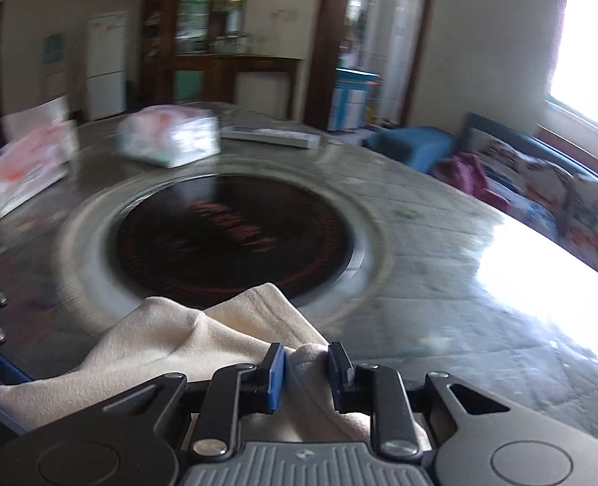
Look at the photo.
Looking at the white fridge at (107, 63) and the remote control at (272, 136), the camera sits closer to the remote control.
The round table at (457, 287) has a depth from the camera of 25cm.
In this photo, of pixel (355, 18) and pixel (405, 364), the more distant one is pixel (355, 18).
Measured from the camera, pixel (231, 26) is 269cm away.
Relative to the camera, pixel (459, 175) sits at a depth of 123cm.
